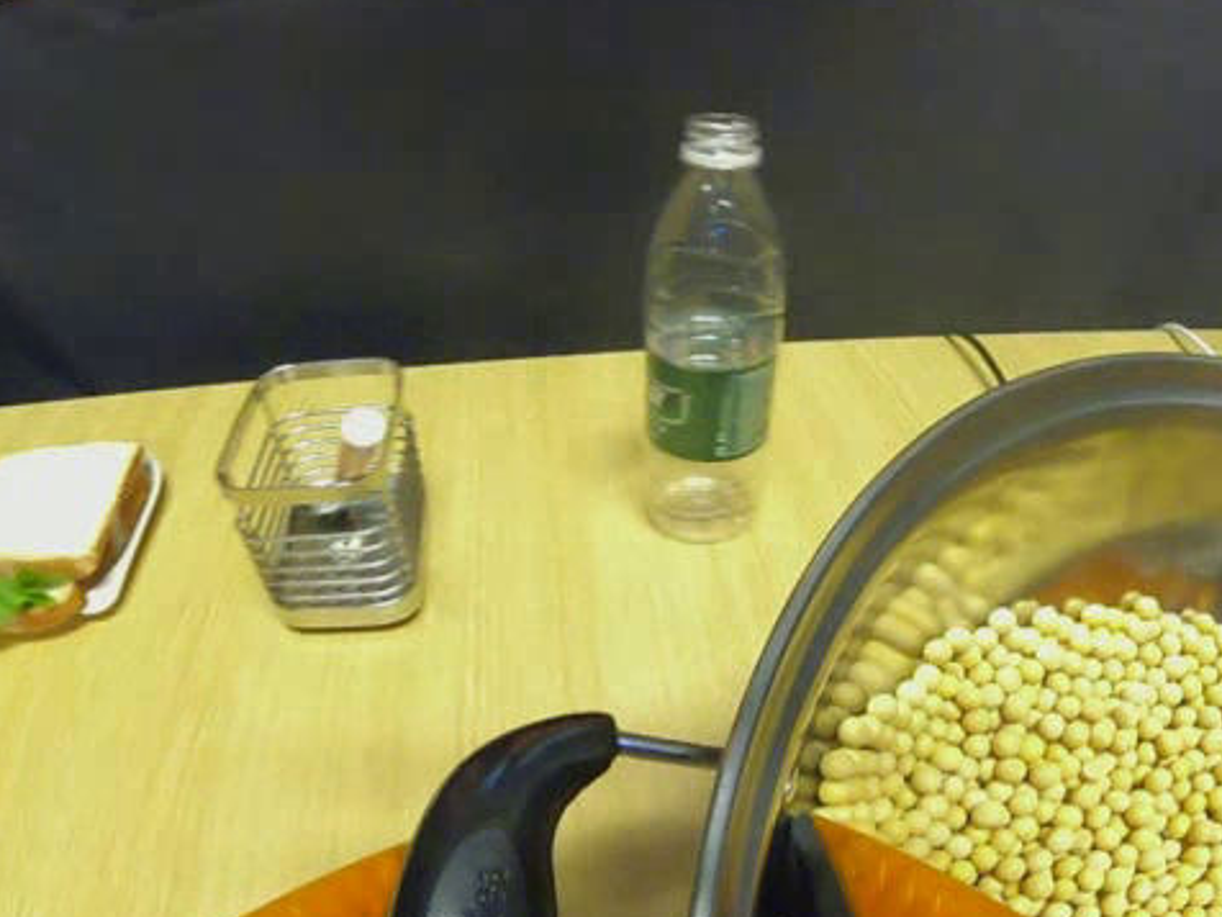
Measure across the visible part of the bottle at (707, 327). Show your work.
Actual size ≈ 5.9 cm
Opposite edges: (645, 327), (784, 327)
Size in pixels = 784 − 645 = 139 px
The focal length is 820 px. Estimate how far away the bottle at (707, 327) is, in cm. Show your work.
Depth = focal length × actual size ÷ size in pixels = 820 × 5.9 ÷ 139 = 34.8 cm
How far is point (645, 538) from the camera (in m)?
0.41
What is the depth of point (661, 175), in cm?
53.9
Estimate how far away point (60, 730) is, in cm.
30.6
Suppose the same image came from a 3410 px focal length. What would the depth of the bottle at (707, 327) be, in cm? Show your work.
Depth = focal length × actual size ÷ size in pixels = 3410 × 5.9 ÷ 139 = 144.7 cm
